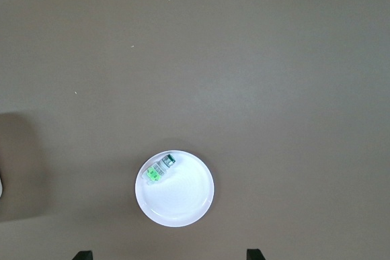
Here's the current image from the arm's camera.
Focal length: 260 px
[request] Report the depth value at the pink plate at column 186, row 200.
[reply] 24.7in
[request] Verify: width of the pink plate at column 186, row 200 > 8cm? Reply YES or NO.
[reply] YES
